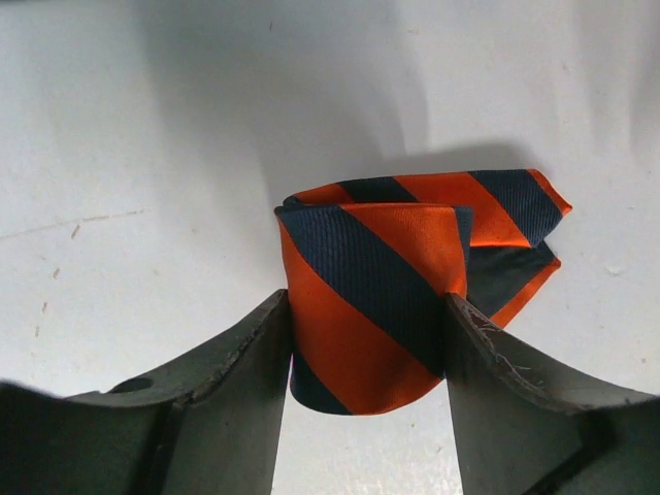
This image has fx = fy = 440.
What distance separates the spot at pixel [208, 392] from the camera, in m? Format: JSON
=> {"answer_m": 0.07}
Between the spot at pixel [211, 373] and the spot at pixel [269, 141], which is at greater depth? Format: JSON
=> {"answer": "spot at pixel [269, 141]"}
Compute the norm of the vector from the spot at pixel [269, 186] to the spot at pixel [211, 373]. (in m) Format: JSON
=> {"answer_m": 0.12}
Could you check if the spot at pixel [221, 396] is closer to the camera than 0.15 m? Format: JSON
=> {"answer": true}
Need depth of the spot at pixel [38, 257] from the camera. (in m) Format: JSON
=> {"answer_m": 0.19}
